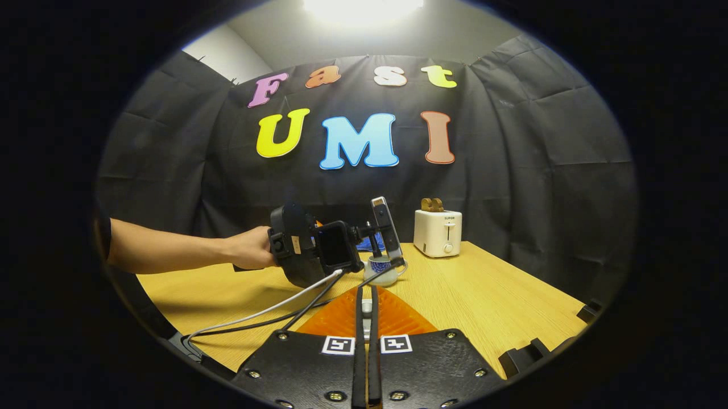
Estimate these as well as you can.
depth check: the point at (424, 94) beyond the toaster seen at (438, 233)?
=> yep
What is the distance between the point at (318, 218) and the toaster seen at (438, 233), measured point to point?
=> 51.2 cm
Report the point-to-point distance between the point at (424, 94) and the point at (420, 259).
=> 91.6 cm
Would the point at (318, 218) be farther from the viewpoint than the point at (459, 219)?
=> yep
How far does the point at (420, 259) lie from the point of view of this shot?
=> 53.3 cm
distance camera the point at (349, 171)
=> 77.3 cm
